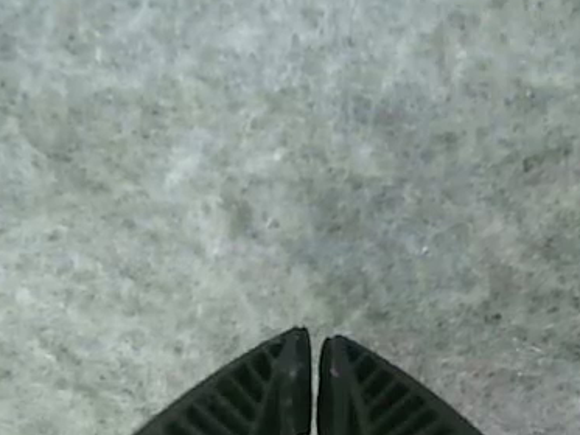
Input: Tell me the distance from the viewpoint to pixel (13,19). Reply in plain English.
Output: The camera's distance to pixel (13,19) comes out to 12.8 cm.
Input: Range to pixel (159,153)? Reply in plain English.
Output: In this image, the depth of pixel (159,153) is roughly 12.9 cm.
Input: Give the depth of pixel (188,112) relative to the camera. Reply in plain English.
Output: In camera coordinates, pixel (188,112) has a depth of 12.8 cm.
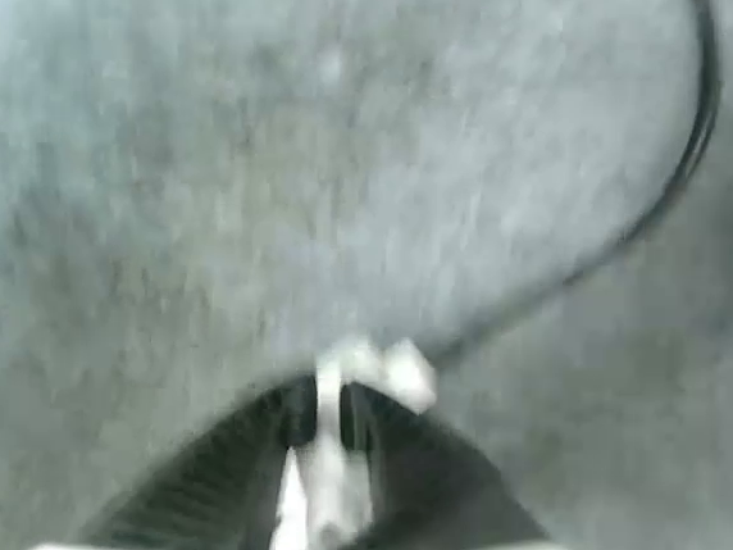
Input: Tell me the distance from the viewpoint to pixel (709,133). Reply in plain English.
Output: The camera's distance to pixel (709,133) comes out to 13.6 cm.
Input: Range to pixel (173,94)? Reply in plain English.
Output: In this image, the depth of pixel (173,94) is roughly 13.2 cm.
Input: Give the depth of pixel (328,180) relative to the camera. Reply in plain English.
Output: In camera coordinates, pixel (328,180) has a depth of 13.5 cm.
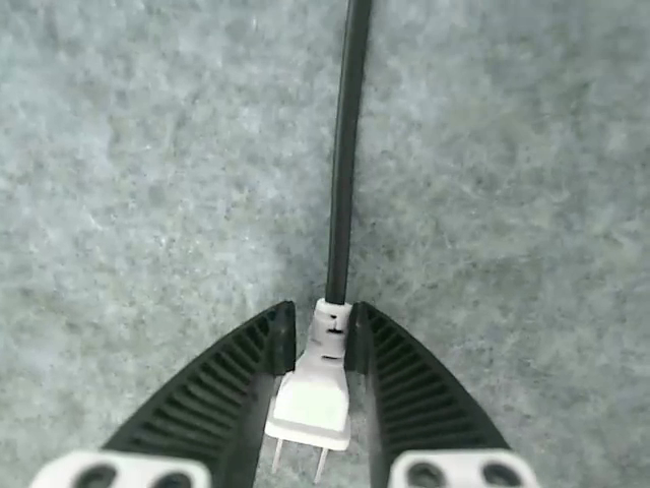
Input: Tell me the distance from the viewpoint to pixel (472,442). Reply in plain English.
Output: The camera's distance to pixel (472,442) comes out to 8.1 cm.
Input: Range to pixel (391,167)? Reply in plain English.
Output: In this image, the depth of pixel (391,167) is roughly 12.1 cm.
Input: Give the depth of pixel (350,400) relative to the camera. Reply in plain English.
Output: In camera coordinates, pixel (350,400) has a depth of 13.1 cm.
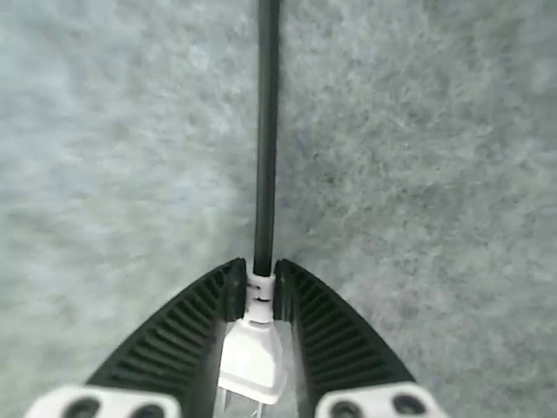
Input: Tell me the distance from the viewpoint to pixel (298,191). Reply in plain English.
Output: The camera's distance to pixel (298,191) comes out to 12.3 cm.
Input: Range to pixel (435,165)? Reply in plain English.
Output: In this image, the depth of pixel (435,165) is roughly 11.9 cm.
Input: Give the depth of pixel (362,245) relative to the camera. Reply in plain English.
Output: In camera coordinates, pixel (362,245) has a depth of 12.9 cm.
